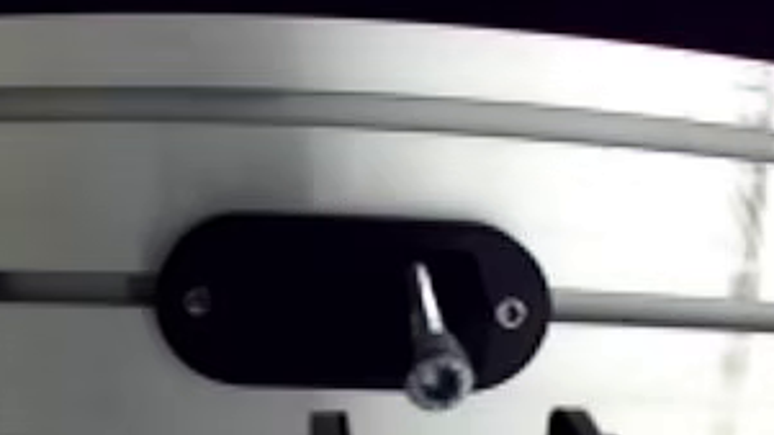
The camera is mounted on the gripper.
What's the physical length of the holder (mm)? roughly 105 mm
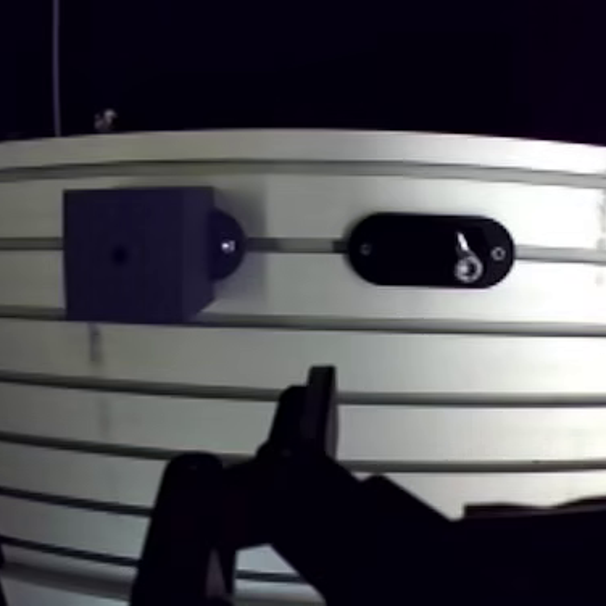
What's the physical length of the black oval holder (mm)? roughly 107 mm
